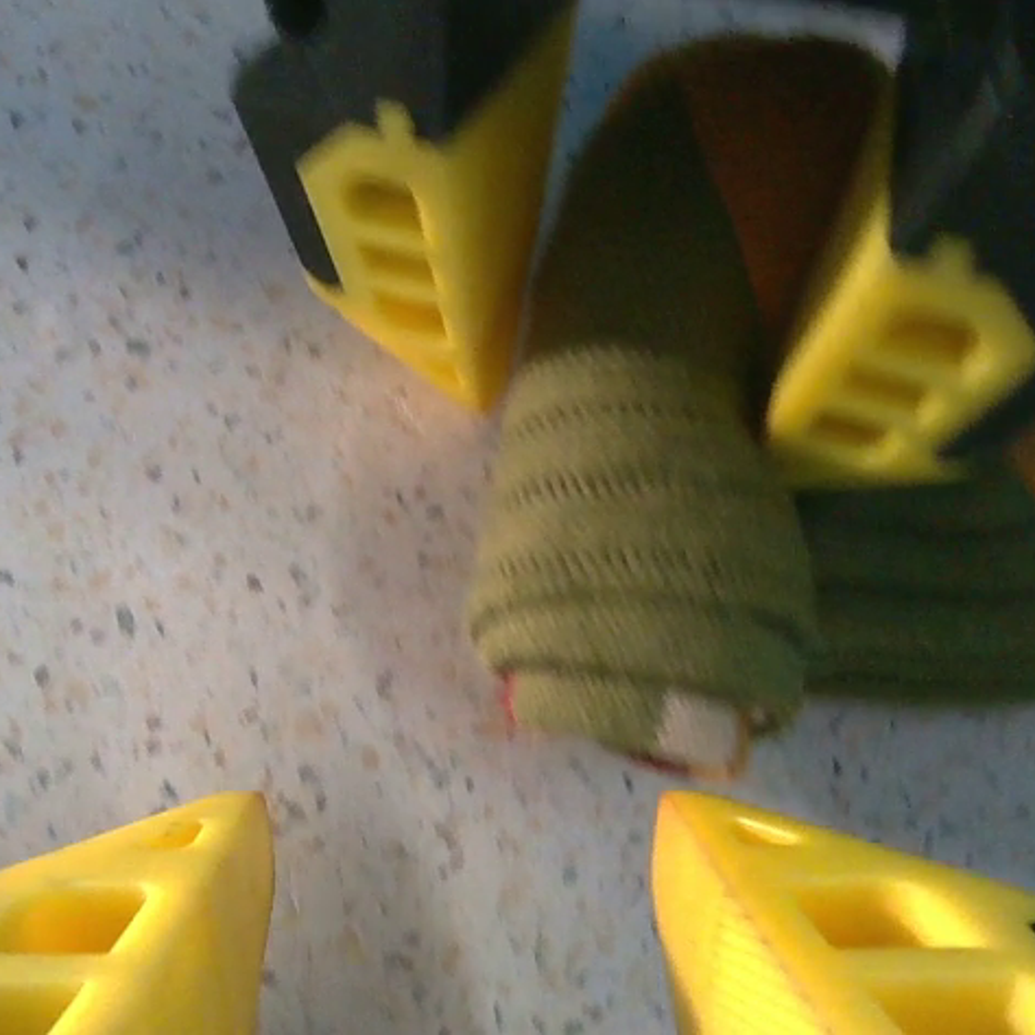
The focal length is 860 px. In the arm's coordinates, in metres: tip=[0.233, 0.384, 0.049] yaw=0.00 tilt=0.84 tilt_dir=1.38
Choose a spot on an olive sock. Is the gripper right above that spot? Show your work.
Olive sock: at (634, 555)
Spot straight below the gripper: (413, 838)
Error right in the picture ≈ 0.021 m
Error up in the picture ≈ 0.032 m
Picture right, in the arm's axes = (cos(yaw), sin(yaw)) = (cos(0.00), sin(0.00)) = (1.000, 0.000)
Picture up, in the arm's axes = (-sin(yaw), cos(yaw)) = (0.000, 1.000)
Move = error right · picture right + error up · picture up = 0.021 · (1.000, 0.000) + 0.032 · (0.000, 1.000) = (0.021, 0.032) m
Target = tip + move = (0.233, 0.384) + (0.021, 0.032) = (0.254, 0.416) m
Distance to move = √(0.021² + 0.032²) = 0.038 m
Lined up (within 0.02 m)? 0.038 ≥ 0.02, so no
